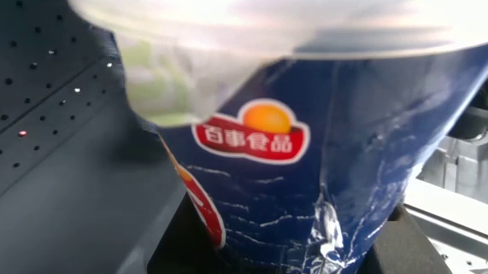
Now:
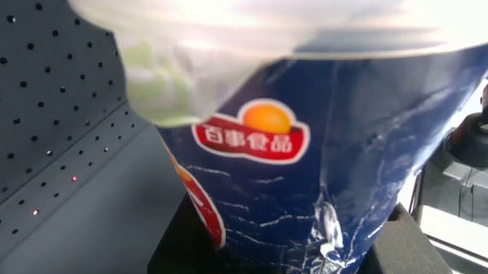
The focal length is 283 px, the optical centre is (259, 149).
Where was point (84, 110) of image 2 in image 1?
[43, 70]
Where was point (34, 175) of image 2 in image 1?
out of view
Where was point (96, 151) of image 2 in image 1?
[61, 118]
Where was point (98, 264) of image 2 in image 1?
[65, 238]
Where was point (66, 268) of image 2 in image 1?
[28, 243]
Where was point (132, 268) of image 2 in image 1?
[103, 242]
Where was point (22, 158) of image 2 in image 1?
out of view
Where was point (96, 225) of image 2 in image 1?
[62, 198]
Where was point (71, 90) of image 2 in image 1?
[25, 45]
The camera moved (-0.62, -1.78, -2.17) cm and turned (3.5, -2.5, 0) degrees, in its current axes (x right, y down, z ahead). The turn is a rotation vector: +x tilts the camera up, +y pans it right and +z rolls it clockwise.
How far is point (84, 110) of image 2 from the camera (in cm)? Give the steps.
Match in image 1: (43, 70)
Lens distortion: small
Corrected for the turn = (43, 70) rotated by (-3.5, 2.5, 0) degrees = (65, 90)
Disparity in y = 90 - 110 = -20 px
Pixels from centre = 90 - 149 = -59 px
Depth = (focal length * move down - pixels from centre * move ahead) / disparity = (283 * (-1.78) - (-59) * (-2.17)) / (-20) = (-503.74 - 128.03) / (-20) = -631.77 / (-20) = 31.6 cm
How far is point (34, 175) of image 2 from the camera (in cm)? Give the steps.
Match in image 1: out of view, so can't triangulate
Estimated depth: about 29.2 cm
